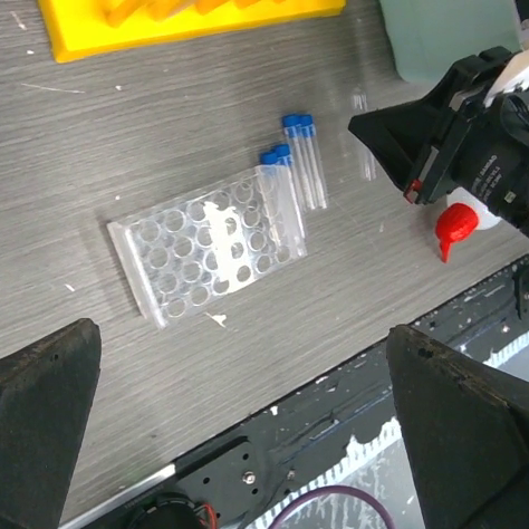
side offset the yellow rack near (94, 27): 9.2 cm to the left
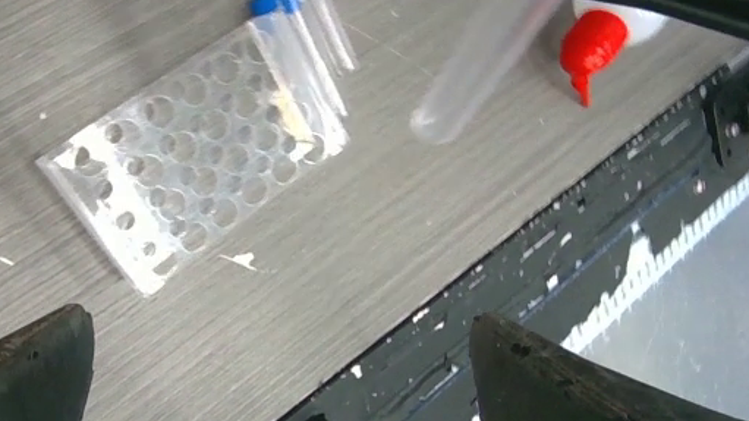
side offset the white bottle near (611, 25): 20.4 cm to the right
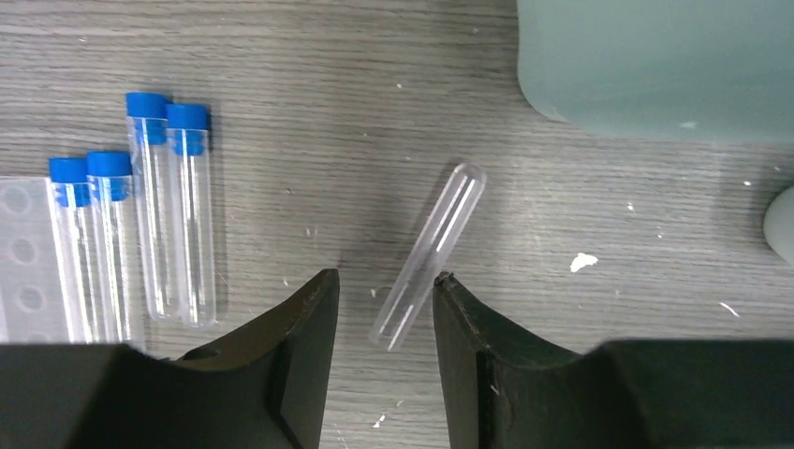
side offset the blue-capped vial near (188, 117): 6.6 cm to the left
